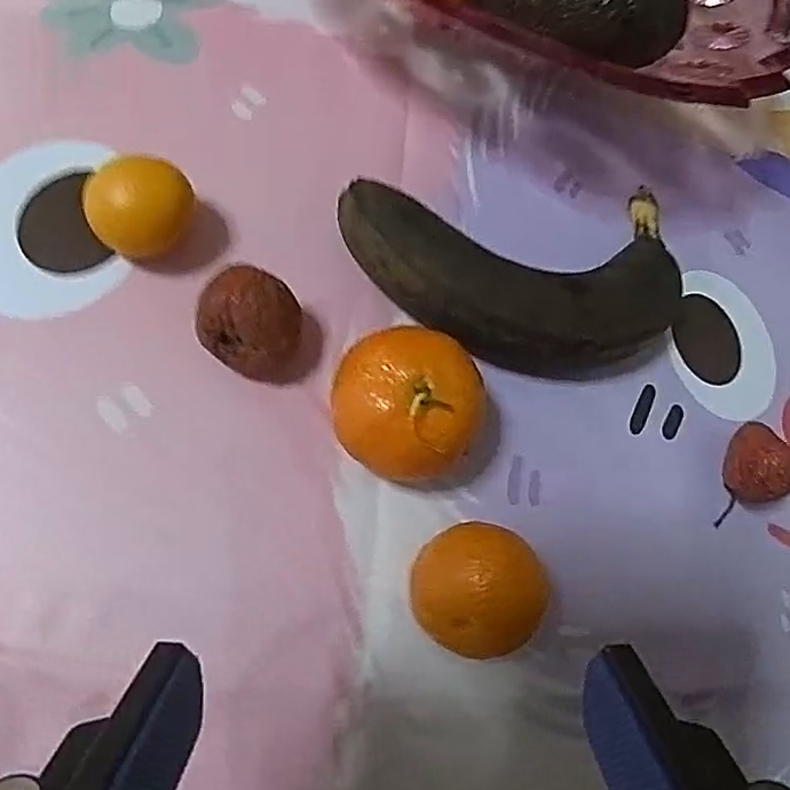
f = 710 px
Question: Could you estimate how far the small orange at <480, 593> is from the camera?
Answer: Approximately 18.7 centimetres.

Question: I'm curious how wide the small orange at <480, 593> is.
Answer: Maybe 3.9 centimetres.

